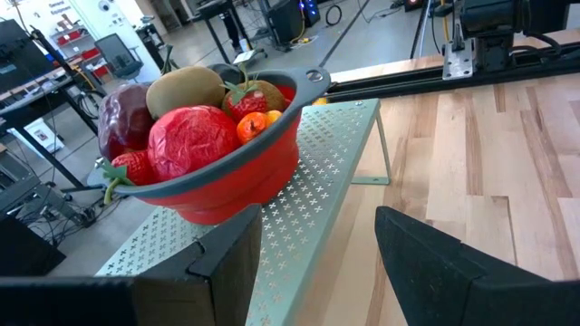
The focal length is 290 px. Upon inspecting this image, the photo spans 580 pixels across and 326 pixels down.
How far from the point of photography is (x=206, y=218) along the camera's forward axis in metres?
0.26

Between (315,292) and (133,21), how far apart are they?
18.758 ft

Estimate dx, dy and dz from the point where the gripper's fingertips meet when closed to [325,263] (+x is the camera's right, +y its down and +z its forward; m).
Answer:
(0.031, 0.102, 0.253)

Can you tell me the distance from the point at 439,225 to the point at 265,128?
25.1cm

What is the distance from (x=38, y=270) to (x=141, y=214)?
76.3 cm

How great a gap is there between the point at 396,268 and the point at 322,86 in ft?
0.59

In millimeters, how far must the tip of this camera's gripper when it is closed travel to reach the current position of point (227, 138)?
133

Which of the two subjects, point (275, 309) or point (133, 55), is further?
point (133, 55)

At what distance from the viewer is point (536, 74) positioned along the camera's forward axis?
487mm

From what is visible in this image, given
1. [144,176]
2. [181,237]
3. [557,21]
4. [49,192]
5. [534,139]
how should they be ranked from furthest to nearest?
[49,192], [557,21], [534,139], [181,237], [144,176]

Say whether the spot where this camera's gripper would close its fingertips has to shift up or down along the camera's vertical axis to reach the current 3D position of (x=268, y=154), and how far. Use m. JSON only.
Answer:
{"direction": "up", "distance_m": 0.028}

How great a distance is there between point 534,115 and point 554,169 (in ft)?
0.39

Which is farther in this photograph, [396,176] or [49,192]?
[49,192]

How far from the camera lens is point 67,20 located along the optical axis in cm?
414.3

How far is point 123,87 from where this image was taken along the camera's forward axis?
264mm

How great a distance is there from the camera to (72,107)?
8.968 ft

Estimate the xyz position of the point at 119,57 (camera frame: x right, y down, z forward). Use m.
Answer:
(-2.706, -1.689, 4.537)

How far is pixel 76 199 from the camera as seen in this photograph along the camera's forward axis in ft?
9.55

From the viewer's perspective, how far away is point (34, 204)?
7.784ft

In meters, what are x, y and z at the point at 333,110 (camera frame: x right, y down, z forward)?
(0.051, -0.069, 0.372)

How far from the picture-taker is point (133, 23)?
4.69 meters

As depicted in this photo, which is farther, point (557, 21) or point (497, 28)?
point (557, 21)

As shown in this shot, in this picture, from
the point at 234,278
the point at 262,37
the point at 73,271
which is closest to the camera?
the point at 234,278

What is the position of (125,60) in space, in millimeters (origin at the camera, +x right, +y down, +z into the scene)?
(-2635, -1664, 4588)

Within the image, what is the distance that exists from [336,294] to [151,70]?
5429 mm

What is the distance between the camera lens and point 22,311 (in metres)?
0.04

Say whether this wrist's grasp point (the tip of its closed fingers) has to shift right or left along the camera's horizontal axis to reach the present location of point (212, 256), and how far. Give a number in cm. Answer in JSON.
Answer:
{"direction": "left", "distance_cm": 2.8}
